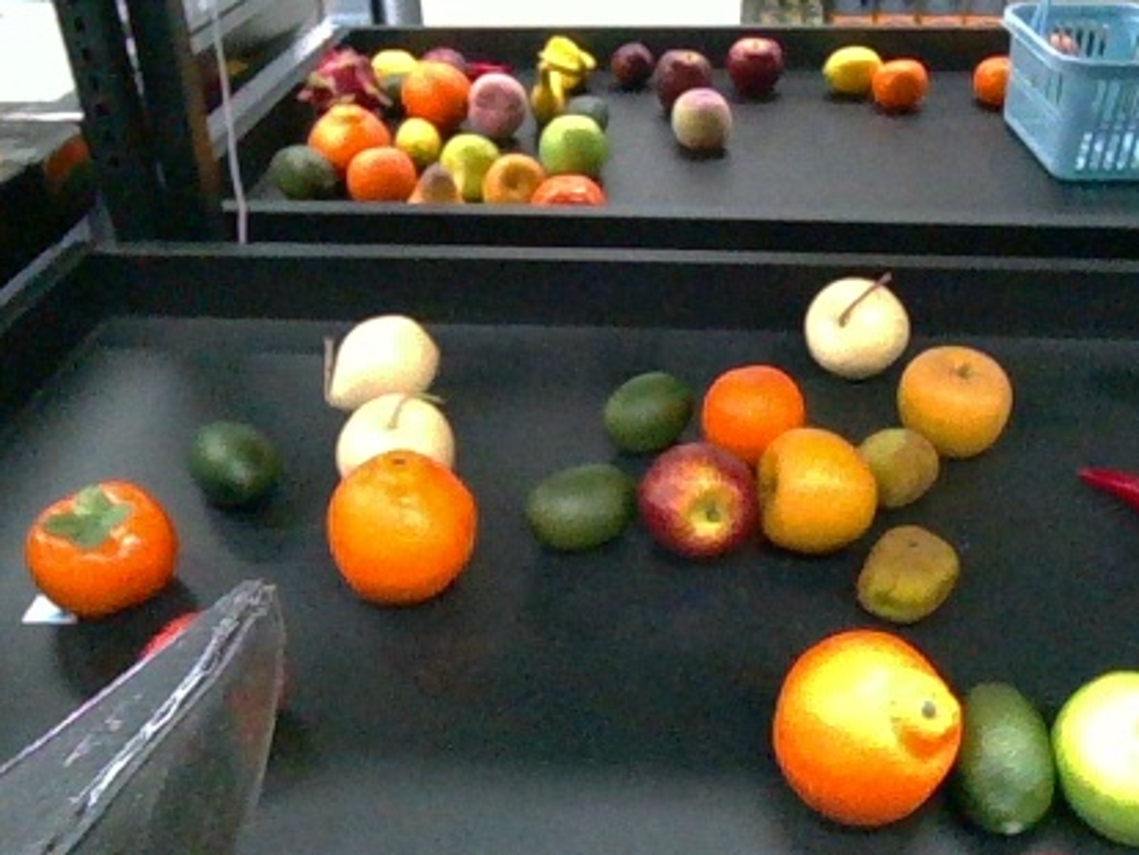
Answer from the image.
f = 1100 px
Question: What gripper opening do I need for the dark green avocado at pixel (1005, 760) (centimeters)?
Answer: Probably around 4.8 cm.

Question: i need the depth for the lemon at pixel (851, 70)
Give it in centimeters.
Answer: The lemon at pixel (851, 70) sits about 176.6 cm away.

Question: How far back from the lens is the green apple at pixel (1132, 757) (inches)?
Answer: 22.0 in, roughly.

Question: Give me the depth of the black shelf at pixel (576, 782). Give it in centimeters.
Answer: Somewhere near 60.7 cm.

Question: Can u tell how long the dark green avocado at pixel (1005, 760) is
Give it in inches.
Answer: I make the dark green avocado at pixel (1005, 760) about 3.3 in.

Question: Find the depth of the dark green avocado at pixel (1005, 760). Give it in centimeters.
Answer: I'd say 57.3 cm.

